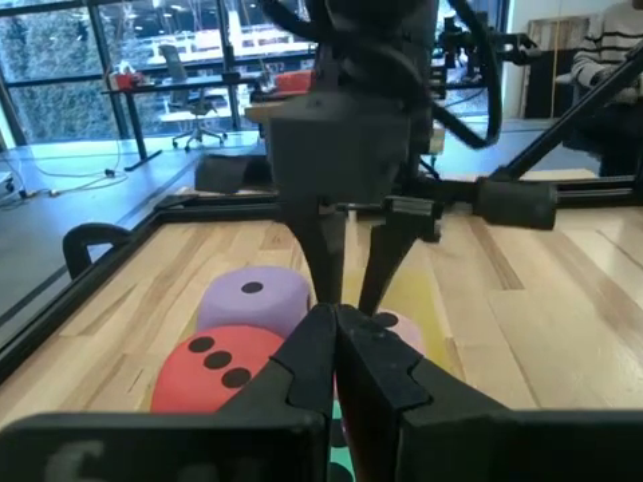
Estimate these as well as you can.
Find the distance between the point at [150, 141] and the point at [115, 200]. Give it in cm. 145.7 cm
How far is the point at [107, 87] from where the picture was taken in cm? 399.3 cm
From the camera's point of view, is the point at [356, 159] more than 8.2 cm away? Answer yes or no. yes
The point at [115, 200] is how far from the camera in cm? 344.3 cm
Could you estimate how far the point at [399, 451] is from the camera in cm? 6.1 cm
What's the camera depth reading for the point at [150, 141] in cm? 466.8 cm
Estimate how far from the lens the point at [407, 236] is. Give it in cm. 21.7 cm
